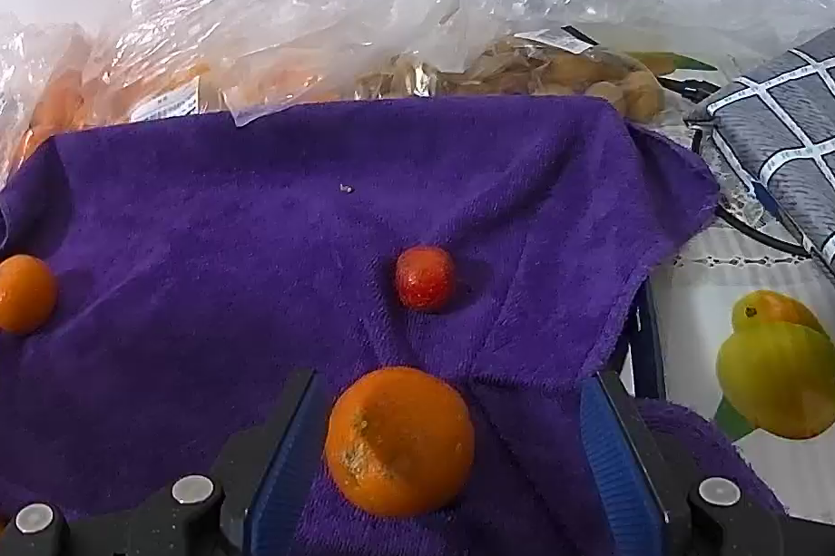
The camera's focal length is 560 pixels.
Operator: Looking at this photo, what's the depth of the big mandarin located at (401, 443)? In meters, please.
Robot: 0.130 m from the camera.
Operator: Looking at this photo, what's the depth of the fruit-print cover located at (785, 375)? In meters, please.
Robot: 0.165 m from the camera.
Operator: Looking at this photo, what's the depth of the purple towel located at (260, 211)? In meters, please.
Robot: 0.249 m from the camera.
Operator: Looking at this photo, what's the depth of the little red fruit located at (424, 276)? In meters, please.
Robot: 0.187 m from the camera.
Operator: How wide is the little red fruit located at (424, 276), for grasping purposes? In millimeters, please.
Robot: Roughly 21 mm.
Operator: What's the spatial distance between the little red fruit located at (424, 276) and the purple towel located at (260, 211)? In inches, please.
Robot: Looks like 4.1 in.
